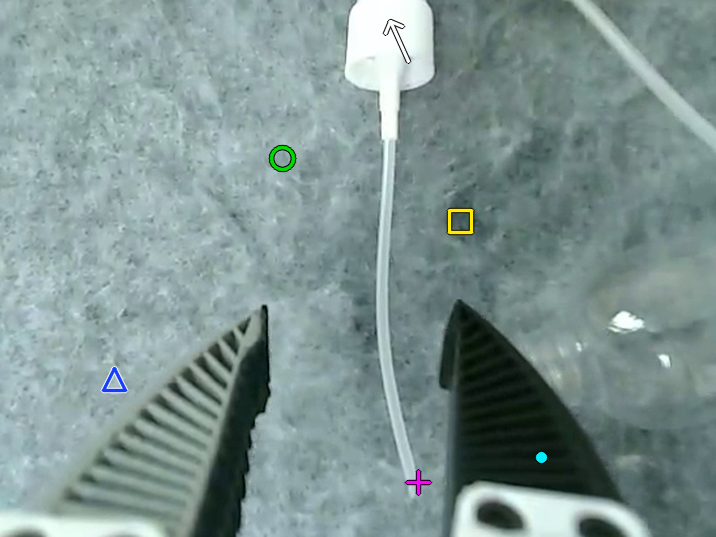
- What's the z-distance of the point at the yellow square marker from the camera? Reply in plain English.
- The estimated depth of the point at the yellow square marker from the camera is 149 mm.
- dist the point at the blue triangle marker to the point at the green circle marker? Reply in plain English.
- Measured point to point, the point at the blue triangle marker and the point at the green circle marker are 72 mm apart.
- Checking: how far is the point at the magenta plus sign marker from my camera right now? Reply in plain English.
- The z-distance from the camera to the point at the magenta plus sign marker is 153 mm.
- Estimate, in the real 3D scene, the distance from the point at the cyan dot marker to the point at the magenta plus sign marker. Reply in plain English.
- A straight line from the point at the cyan dot marker to the point at the magenta plus sign marker would be 70 mm long.
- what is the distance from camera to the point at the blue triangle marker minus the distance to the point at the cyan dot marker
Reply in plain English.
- Subtracting the depth of the point at the cyan dot marker from that of the point at the blue triangle marker gives 62 mm.
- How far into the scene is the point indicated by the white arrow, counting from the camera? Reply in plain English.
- From the viewpoint of this photo, the point indicated by the white arrow is 134 mm away.
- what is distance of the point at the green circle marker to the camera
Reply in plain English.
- Seen from the camera, the point at the green circle marker lies at a depth of 148 mm.
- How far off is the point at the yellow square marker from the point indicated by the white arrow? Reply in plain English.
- From the point indicated by the white arrow to the point at the yellow square marker it is 50 mm.
